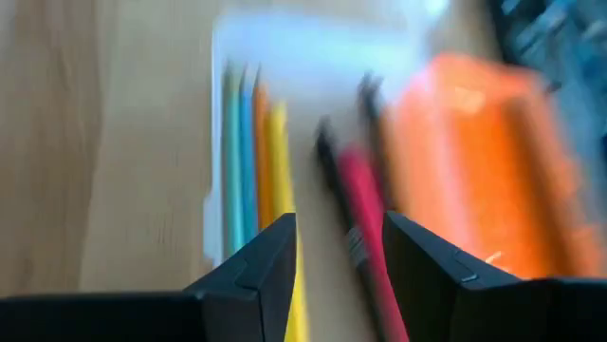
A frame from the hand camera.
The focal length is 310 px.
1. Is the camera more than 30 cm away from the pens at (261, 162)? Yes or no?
No
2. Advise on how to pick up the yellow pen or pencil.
Close the jaws gently across its narrow width, taking care not to catch the orange one beside it.
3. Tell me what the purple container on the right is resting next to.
The container is orange; it's beside pen-like sticks.
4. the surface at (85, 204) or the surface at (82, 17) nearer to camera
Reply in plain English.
It looks like the surface at (85, 204) is nearer.
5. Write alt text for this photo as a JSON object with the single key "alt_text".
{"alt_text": "Blurry view past two black gripper fingers of colourful pens or pencils beside an orange container"}
